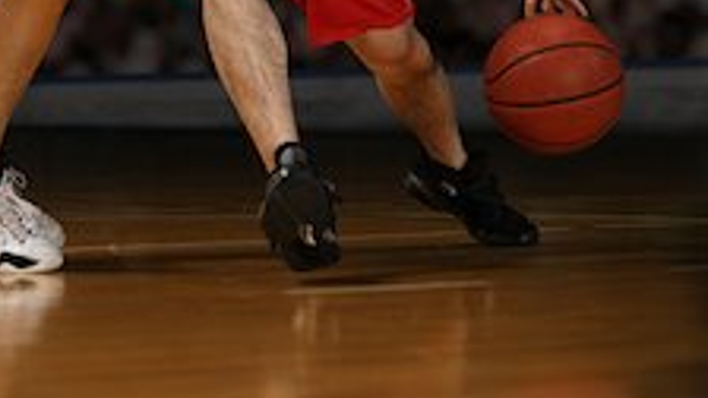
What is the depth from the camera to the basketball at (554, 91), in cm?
1028.9
